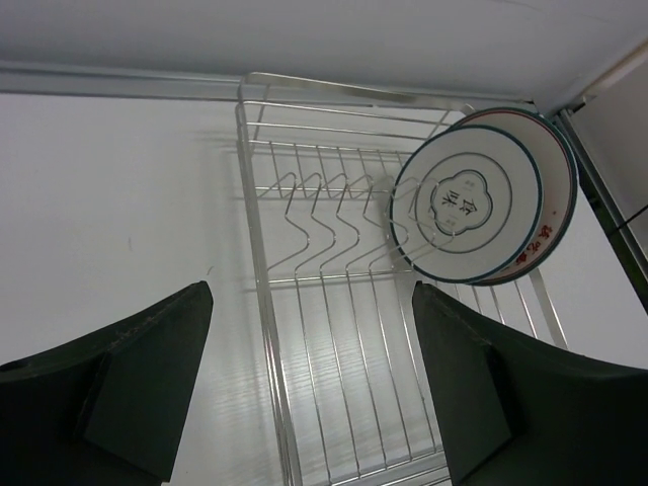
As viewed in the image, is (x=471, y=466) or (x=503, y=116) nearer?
(x=471, y=466)

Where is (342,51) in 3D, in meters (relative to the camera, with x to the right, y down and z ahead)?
(0.022, -0.279, 0.573)

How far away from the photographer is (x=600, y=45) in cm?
76.2

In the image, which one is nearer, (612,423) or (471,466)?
(612,423)

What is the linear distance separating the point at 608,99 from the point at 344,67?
666 millimetres

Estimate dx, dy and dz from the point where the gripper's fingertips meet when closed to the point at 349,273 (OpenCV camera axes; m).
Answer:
(0.033, 0.017, 0.319)

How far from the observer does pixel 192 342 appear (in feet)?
0.433

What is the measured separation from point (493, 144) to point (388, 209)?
0.155 metres

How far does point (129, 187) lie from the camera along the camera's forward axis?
1.338 ft

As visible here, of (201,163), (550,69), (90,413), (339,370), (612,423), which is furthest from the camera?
(550,69)

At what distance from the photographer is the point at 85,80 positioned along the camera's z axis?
0.438 meters

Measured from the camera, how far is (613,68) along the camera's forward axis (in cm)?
85.8

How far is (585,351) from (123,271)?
61.4 centimetres

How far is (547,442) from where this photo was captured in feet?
0.205

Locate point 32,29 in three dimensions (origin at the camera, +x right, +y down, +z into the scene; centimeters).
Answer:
(-31.0, -22.4, 41.4)

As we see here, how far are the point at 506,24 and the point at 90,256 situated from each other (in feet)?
2.220

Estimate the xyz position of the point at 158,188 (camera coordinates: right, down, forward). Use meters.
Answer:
(-0.180, -0.058, 0.420)

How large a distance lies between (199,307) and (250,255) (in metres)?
0.293

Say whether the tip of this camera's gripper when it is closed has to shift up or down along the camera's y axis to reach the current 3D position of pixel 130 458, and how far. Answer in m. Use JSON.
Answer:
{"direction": "down", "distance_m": 0.031}

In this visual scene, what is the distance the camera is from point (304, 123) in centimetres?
53.6

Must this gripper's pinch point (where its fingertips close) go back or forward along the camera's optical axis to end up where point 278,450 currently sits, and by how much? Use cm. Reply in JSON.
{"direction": "forward", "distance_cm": 21.4}

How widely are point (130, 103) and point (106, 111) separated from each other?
0.090ft

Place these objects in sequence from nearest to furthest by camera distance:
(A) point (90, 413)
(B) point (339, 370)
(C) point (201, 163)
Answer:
1. (A) point (90, 413)
2. (B) point (339, 370)
3. (C) point (201, 163)

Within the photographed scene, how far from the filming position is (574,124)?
94.3 centimetres

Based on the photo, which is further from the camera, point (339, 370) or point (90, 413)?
point (339, 370)

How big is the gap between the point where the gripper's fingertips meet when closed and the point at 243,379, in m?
0.263

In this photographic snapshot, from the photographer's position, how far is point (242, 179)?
0.463 metres
